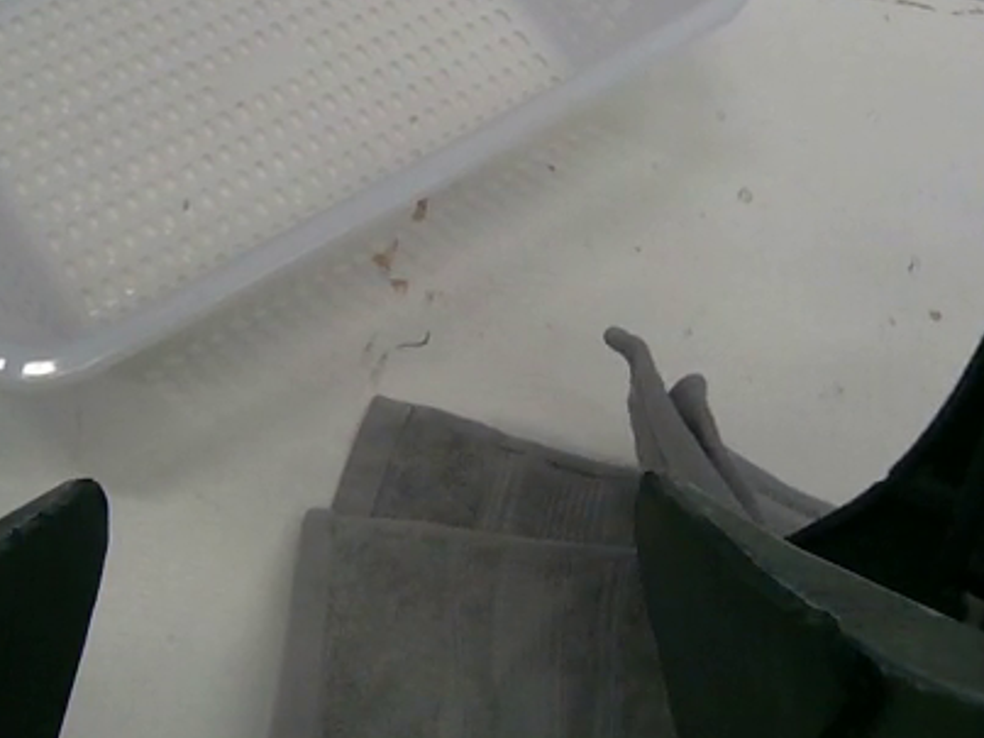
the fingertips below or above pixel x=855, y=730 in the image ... above
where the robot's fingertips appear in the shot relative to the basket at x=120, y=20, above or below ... below
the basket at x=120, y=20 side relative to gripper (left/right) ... left
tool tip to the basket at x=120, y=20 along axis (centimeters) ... 33.6
